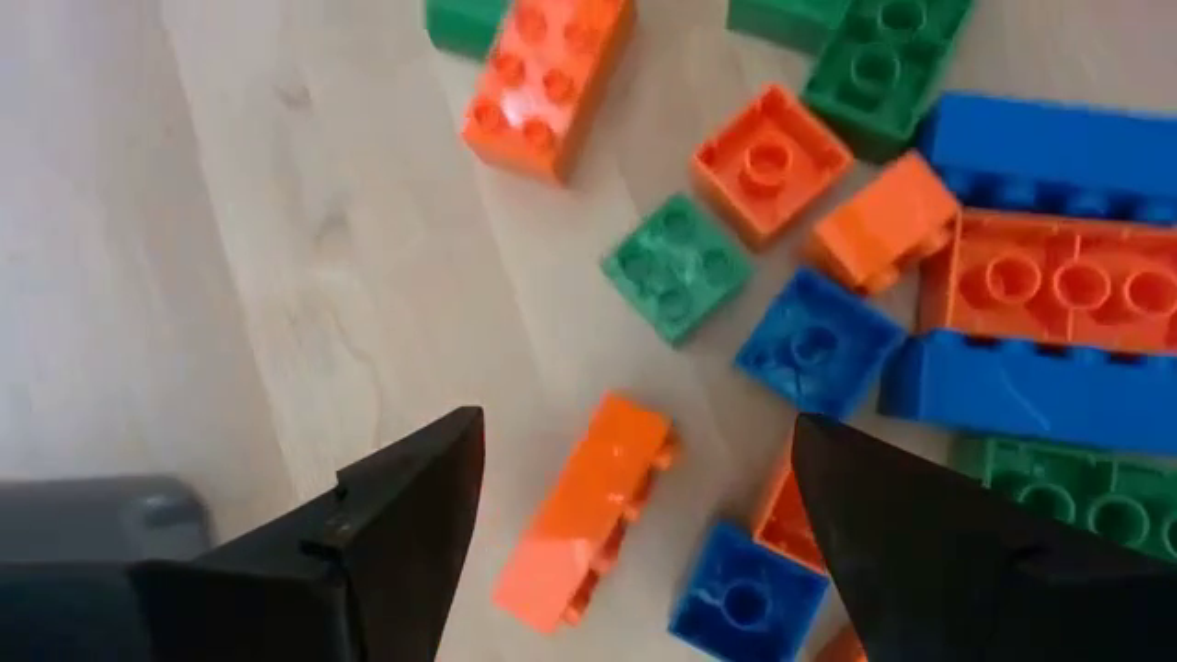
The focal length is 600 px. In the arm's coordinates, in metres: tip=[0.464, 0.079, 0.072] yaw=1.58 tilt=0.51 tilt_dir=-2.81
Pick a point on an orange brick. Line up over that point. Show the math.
Orange brick: at (585, 510)
Going straight down, the gripper lands at: (663, 434)
Gap right in the image ≈ -0.020 m
Gap up in the image ≈ -0.019 m
Image right, in the arm's axes = (cos(yaw), sin(yaw)) = (cos(1.58), sin(1.58)) = (-0.009, 1.000)
Image up, in the arm's axes = (-sin(yaw), cos(yaw)) = (-1.000, -0.009)
Move = gap right × image right + gap up × image up = -0.020 × (-0.009, 1.000) + (-0.019) × (-1.000, -0.009) = (0.019, -0.020) m
Target = tip + move = (0.464, 0.079) + (0.019, -0.020) = (0.483, 0.059) m
Distance to move = √(0.019² + (-0.020)²) = 0.028 m
Lined up already (within 0.02 m)? 0.028 ≥ 0.02, so no
